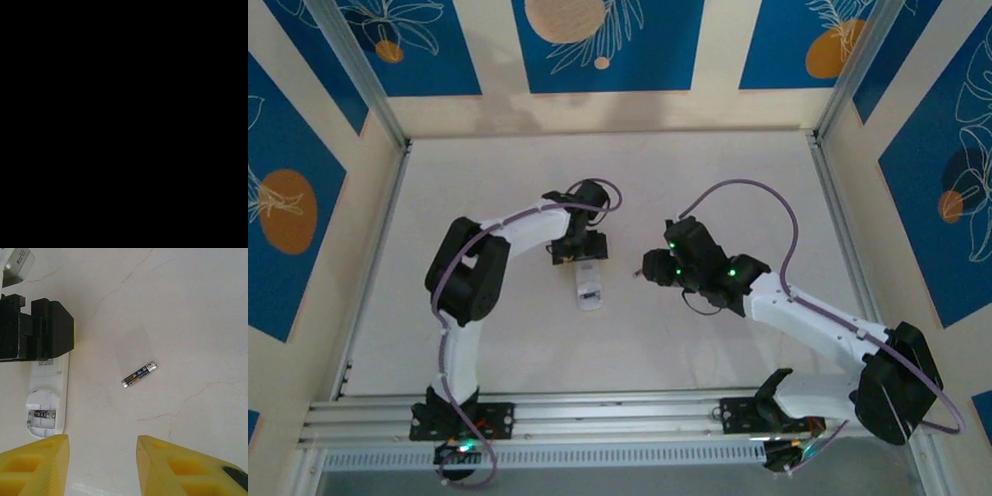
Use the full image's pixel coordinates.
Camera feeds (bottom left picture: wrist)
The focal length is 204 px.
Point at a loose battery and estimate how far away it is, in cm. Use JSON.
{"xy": [138, 374], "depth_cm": 22.5}
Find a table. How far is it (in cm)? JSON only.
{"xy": [184, 310], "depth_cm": 22.4}
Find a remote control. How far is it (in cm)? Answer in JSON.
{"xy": [50, 379], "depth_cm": 26.1}
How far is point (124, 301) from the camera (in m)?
0.256
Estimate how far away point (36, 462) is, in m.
0.071
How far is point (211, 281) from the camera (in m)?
0.217
